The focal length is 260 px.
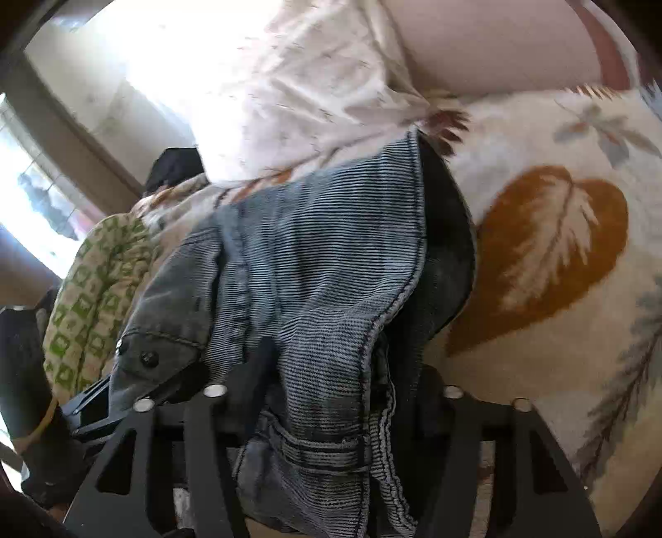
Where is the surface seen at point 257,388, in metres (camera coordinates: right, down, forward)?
(-0.025, 0.040, 0.082)

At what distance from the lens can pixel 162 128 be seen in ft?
2.40

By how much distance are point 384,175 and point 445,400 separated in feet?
0.27

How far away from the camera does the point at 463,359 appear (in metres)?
0.11

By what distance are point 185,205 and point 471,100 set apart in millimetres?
553

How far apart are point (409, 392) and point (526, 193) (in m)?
0.15

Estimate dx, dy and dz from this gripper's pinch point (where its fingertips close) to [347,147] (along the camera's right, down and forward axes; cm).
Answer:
(2.2, -19.5, 15.7)

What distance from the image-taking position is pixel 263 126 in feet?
0.96

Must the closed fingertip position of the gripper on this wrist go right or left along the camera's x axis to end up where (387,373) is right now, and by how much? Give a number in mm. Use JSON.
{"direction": "right", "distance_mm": 20}

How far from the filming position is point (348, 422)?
0.08 m

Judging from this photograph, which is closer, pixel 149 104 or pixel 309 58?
pixel 309 58

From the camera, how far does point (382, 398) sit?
3.15 inches

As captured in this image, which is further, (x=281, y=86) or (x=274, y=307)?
(x=281, y=86)

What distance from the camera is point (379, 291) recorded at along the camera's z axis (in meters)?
0.09

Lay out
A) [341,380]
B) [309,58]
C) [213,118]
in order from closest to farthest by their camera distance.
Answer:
[341,380]
[309,58]
[213,118]

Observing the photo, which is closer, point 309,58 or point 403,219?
point 403,219

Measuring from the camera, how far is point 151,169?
2.146 feet

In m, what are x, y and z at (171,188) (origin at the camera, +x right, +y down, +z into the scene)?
(-0.380, -0.212, 0.506)

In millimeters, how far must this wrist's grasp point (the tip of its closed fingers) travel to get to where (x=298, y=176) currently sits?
244

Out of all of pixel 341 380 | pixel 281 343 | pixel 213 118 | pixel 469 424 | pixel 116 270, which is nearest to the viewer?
pixel 469 424

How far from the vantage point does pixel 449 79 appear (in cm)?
24.3

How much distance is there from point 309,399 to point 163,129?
1.12 metres

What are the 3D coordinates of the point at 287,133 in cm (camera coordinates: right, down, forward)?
(-5.4, -18.5, 29.3)

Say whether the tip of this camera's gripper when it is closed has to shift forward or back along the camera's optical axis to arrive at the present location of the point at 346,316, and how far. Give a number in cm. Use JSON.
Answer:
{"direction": "back", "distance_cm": 4.1}

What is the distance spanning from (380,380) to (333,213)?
0.07 m

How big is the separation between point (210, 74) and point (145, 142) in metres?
0.80

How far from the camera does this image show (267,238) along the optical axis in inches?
4.76
